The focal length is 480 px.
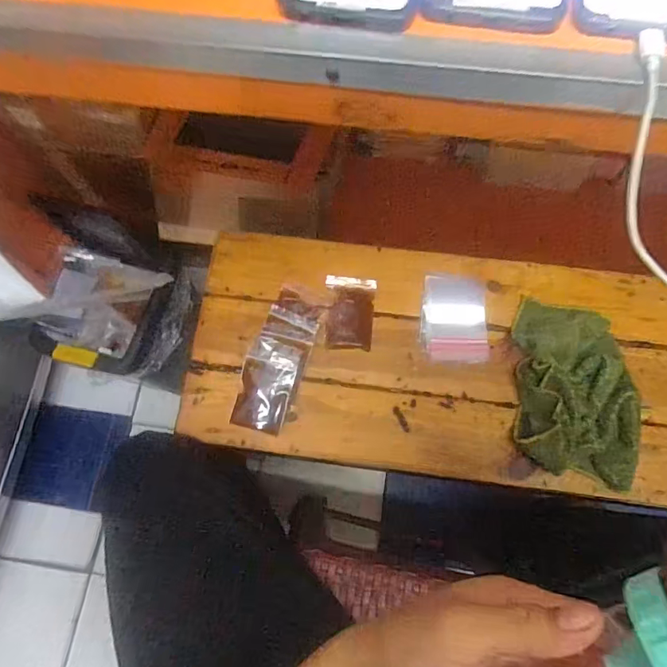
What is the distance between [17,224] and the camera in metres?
0.744

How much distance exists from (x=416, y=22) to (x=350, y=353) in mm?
394

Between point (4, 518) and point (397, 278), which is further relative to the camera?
point (4, 518)

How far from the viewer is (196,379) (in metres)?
0.604

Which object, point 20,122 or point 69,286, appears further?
point 69,286

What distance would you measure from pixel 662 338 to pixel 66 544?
42.66 inches

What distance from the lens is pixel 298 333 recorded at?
60.9 centimetres

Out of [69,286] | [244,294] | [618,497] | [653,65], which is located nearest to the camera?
[653,65]

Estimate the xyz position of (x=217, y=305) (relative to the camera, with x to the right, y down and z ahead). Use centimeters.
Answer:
(-15.2, -3.7, 62.9)

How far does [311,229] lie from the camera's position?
719 mm

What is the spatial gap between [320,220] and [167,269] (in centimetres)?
28.9

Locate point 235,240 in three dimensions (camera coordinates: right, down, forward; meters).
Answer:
(-0.135, -0.127, 0.657)

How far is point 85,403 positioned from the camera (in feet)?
3.322

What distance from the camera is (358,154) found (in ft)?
2.258

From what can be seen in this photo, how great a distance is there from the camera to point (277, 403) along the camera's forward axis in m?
0.586

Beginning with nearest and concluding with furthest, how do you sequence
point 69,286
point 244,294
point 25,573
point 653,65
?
point 653,65 < point 244,294 < point 69,286 < point 25,573

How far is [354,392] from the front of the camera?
0.601 meters

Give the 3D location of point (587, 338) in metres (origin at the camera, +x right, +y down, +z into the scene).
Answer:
(0.299, 0.006, 0.566)

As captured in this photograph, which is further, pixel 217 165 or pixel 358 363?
pixel 217 165

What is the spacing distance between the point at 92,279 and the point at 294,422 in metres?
0.479

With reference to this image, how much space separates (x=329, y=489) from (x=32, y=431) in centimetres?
61.5

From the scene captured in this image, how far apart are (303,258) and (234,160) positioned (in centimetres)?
17.6

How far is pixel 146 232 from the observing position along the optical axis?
2.538 feet
